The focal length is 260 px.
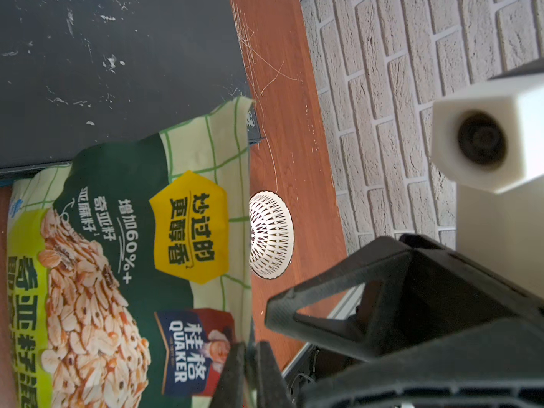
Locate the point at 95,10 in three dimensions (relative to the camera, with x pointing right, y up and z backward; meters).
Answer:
(-0.159, 0.163, -0.220)

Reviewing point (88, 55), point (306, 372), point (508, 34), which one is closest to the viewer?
point (88, 55)

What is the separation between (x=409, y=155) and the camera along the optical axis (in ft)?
2.025

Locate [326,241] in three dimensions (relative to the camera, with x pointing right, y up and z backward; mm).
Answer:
(121, -81, -603)

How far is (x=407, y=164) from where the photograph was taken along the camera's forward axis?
2.045ft

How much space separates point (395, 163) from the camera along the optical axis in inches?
25.11

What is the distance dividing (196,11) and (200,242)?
32.0cm

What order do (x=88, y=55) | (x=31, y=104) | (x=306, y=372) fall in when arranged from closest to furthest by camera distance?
(x=31, y=104) → (x=88, y=55) → (x=306, y=372)

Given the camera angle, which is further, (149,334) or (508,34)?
(508,34)

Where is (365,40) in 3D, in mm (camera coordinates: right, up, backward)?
(218, 363, -629)

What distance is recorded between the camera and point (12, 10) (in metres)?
0.174

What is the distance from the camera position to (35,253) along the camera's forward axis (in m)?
0.143

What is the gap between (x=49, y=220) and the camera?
14.2 centimetres

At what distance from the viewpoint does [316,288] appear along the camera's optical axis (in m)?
0.131

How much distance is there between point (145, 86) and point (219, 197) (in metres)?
0.204

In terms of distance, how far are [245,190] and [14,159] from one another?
7.09 inches

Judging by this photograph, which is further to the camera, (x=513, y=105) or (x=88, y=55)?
(x=88, y=55)

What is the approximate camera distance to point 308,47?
65.3 cm

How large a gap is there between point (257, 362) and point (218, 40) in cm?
36.5

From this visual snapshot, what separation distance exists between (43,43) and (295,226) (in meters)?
0.421

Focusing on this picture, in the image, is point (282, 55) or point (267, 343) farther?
point (282, 55)

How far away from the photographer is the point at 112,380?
125 millimetres

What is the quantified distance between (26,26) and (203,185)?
0.665ft
